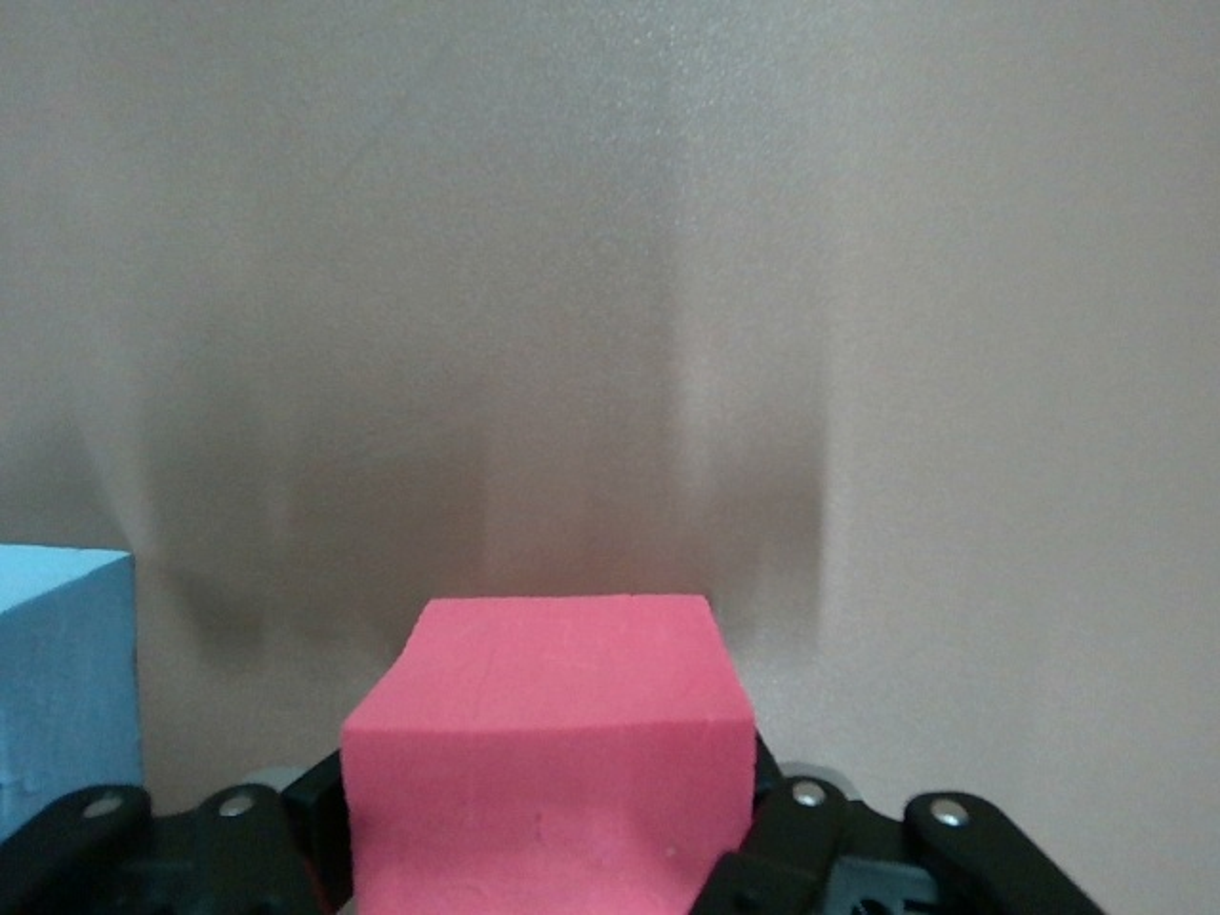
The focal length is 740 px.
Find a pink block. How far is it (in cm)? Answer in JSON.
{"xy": [548, 757], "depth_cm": 10.8}
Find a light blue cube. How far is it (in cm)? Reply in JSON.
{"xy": [69, 715], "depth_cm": 14.2}
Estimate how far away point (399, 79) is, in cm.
14.7
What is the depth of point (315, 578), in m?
0.161
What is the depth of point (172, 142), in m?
0.147
